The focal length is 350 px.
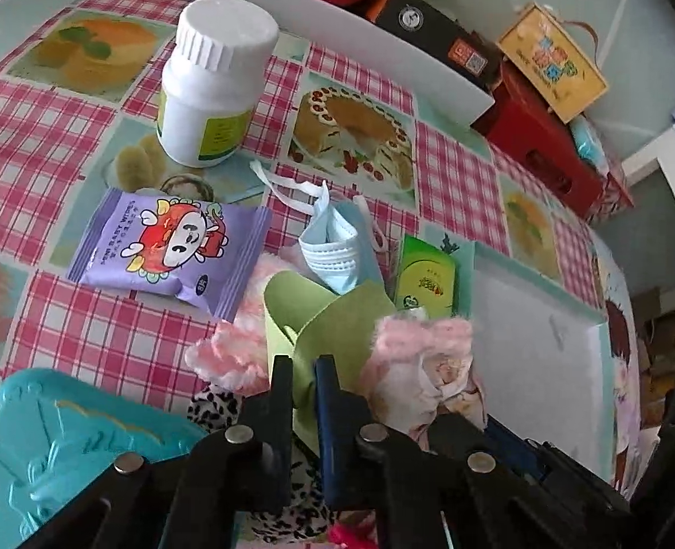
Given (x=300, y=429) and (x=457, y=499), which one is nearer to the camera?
(x=457, y=499)

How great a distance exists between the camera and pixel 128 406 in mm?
83

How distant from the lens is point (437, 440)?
12.6 centimetres

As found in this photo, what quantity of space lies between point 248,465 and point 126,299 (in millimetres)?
132

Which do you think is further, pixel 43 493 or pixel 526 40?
pixel 526 40

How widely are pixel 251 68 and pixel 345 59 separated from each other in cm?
21.9

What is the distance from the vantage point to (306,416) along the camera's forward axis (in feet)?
0.412

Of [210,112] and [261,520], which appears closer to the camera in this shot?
[261,520]

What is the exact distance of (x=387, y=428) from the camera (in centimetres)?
8.1

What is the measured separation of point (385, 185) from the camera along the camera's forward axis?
10.93 inches

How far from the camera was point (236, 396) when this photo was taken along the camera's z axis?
0.148m

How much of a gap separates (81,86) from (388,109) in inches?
10.79

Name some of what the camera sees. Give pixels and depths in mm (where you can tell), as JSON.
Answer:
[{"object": "blue face mask", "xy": [335, 243]}, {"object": "white bottle", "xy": [215, 88], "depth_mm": 147}, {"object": "teal embossed case", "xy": [71, 455], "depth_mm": 64}, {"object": "green cloth", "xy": [329, 318], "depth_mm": 137}, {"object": "purple snack packet", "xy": [169, 243], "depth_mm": 151}, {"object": "worktop", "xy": [82, 335], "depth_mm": 143}]

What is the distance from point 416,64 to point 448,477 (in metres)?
0.429

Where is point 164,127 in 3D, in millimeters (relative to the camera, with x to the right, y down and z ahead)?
(-99, -87, 175)

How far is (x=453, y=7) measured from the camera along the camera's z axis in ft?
1.691

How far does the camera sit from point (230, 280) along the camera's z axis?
0.495 ft

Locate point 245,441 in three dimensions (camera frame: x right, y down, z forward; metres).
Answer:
(-0.020, 0.038, 0.072)
